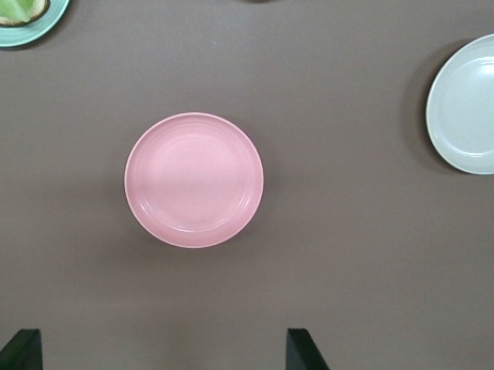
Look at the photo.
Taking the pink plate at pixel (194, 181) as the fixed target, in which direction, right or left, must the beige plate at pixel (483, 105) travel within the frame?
left
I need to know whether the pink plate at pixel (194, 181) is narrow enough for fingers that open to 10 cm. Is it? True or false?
false
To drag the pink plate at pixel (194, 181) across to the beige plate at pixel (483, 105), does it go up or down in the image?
up
